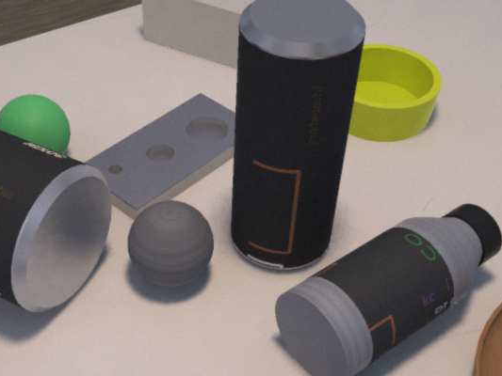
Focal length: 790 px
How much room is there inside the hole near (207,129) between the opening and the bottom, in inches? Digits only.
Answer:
0.2
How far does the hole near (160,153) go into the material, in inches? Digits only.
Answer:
0.2
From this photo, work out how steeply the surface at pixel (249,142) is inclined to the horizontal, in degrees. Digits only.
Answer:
90
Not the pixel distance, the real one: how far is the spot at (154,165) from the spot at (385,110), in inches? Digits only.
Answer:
5.5
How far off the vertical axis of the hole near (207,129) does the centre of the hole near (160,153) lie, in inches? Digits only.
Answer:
1.4
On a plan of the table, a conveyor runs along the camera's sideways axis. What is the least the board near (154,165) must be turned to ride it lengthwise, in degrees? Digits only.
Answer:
48
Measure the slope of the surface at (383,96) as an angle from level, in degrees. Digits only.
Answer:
0
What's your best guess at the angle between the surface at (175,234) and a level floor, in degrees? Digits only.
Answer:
34
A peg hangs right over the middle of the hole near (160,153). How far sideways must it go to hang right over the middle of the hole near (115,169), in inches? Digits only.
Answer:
1.1
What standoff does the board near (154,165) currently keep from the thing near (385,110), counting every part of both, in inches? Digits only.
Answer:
1.9
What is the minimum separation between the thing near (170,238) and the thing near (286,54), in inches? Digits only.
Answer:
0.6
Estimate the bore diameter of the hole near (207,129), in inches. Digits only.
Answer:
1.0
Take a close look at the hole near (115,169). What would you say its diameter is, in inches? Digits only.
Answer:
0.3
